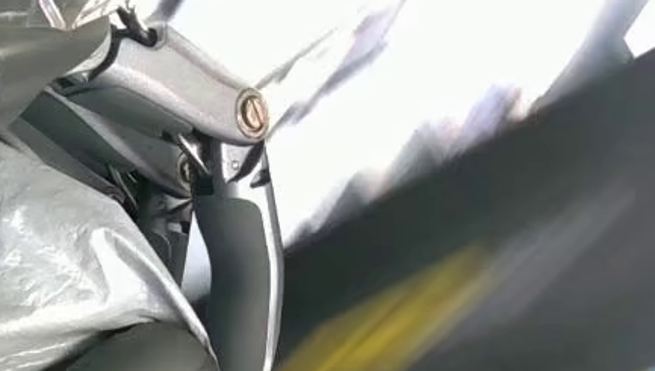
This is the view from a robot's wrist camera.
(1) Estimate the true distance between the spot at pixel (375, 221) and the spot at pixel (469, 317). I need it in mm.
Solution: Around 59 mm.
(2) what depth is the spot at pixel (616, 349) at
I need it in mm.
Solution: Around 292 mm.
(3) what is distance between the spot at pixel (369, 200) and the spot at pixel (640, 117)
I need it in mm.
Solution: Around 108 mm.
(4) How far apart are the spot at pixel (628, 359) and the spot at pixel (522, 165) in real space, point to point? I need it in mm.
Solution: Around 93 mm.
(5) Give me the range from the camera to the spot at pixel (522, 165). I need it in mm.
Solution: Around 287 mm.
